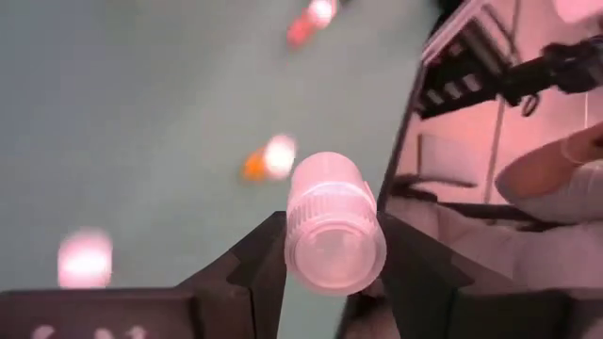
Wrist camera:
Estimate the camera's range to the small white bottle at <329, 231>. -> Around 3.6in.
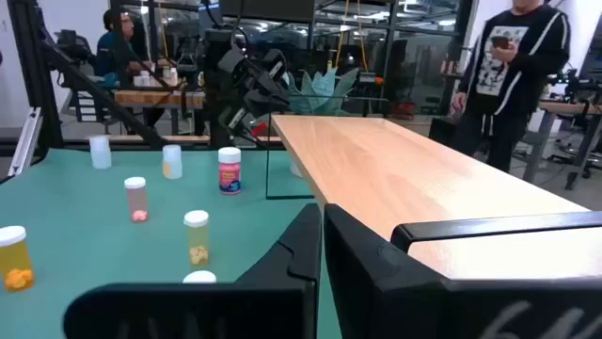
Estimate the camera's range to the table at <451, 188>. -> Around 9.7in.
